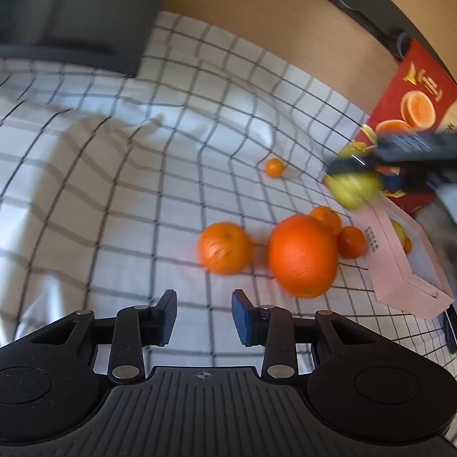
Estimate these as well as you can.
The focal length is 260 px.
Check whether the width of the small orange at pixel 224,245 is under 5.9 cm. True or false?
True.
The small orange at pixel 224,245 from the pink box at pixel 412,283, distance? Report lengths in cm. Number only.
27.5
